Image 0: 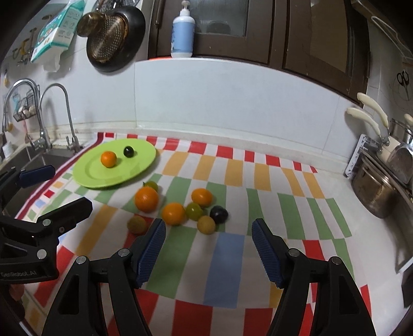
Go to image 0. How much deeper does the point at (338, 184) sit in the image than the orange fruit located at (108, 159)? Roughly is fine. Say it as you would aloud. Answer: six centimetres
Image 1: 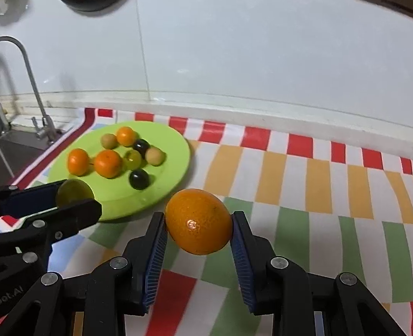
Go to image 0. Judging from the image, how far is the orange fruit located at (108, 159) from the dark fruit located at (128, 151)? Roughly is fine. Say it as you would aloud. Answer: six centimetres
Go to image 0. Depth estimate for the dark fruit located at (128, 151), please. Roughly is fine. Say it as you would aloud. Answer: thirty-five centimetres
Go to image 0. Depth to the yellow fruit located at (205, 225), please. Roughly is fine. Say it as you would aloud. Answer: twenty-one centimetres
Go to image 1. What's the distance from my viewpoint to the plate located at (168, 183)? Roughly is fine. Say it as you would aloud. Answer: twenty-nine centimetres
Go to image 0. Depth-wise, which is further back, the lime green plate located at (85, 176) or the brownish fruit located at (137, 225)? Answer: the lime green plate
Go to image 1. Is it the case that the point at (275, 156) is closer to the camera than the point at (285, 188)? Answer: no
